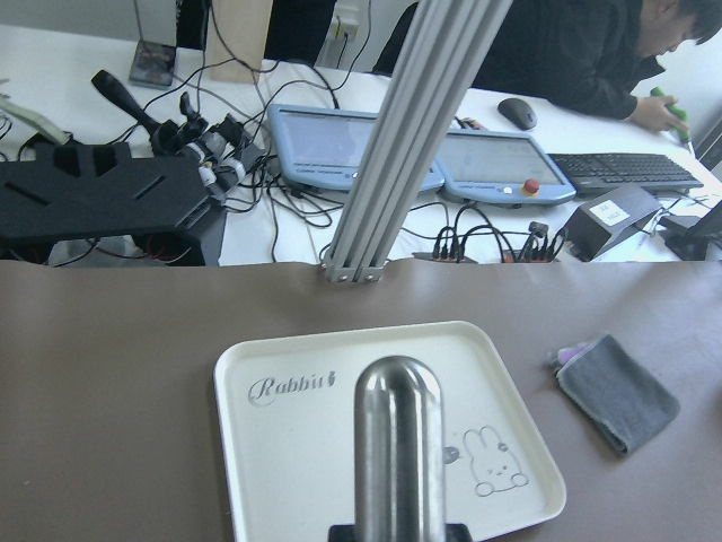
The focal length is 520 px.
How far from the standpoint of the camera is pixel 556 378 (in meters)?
0.596

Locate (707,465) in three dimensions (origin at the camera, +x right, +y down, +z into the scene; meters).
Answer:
(0.384, 0.213, 0.579)

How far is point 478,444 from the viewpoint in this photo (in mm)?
513

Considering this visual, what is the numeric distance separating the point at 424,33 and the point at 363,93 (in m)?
0.765

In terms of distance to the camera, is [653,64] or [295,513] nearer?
[295,513]

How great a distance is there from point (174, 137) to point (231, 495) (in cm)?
54.6

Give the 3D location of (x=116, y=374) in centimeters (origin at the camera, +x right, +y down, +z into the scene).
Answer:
(-21.4, 8.8, 45.8)

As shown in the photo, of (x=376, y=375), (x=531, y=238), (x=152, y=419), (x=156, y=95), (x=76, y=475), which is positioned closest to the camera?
(x=376, y=375)

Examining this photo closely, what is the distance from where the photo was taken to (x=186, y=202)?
0.597 meters

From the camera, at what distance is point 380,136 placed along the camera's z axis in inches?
18.64

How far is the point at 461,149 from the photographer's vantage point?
3.461ft

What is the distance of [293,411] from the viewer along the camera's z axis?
480 mm

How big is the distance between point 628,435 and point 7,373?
59.9 cm

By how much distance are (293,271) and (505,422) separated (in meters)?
0.279

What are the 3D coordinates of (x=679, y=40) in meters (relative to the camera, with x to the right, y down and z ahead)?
(0.924, -0.679, 1.515)

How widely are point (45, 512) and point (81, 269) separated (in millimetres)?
235

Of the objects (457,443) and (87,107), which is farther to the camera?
(87,107)

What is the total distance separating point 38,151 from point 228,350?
334 millimetres

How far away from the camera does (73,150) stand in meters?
0.605

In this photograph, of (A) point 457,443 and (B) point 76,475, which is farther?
(A) point 457,443

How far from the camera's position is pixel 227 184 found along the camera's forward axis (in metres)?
0.798

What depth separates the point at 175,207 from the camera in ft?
1.925

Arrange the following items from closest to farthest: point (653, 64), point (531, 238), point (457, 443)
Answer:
point (457, 443) → point (531, 238) → point (653, 64)
